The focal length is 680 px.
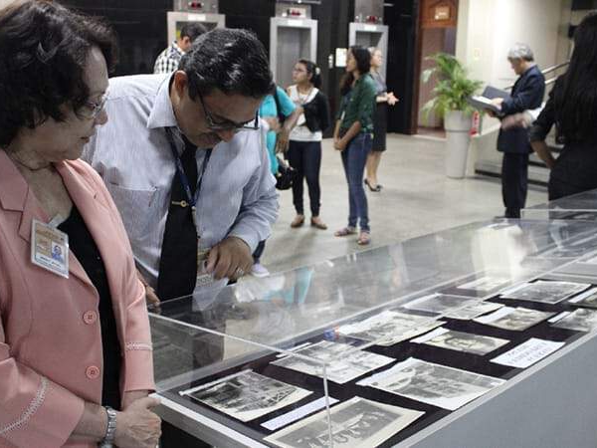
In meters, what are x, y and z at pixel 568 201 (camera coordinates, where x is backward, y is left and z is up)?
(-3.40, -1.34, 0.11)

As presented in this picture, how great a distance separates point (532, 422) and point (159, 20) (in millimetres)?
9091

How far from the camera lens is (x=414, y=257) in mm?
2703

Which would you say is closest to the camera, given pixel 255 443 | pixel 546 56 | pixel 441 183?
pixel 255 443

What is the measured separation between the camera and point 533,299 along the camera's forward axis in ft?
7.38

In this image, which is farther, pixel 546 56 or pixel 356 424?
pixel 546 56

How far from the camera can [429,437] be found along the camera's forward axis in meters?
1.32

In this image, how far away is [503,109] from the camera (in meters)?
6.27

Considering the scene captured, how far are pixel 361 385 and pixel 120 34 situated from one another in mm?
8779

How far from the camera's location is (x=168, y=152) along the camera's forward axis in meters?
1.81

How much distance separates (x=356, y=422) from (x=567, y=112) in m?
2.68

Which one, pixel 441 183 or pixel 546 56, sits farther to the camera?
pixel 546 56

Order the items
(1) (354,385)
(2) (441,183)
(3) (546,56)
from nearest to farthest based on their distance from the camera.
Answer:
(1) (354,385), (2) (441,183), (3) (546,56)

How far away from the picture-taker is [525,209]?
11.1 ft

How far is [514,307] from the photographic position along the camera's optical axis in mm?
2164

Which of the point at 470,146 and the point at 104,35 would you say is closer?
the point at 104,35

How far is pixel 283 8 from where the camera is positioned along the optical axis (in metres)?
11.7

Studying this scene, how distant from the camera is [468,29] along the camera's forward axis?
33.1ft

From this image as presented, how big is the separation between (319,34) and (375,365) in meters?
11.4

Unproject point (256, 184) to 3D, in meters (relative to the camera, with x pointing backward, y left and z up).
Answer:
(-2.03, 0.13, 0.12)

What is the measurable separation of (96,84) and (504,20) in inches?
396

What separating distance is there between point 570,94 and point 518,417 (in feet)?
7.77

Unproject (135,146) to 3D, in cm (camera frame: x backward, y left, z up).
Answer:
(-179, 43, 20)
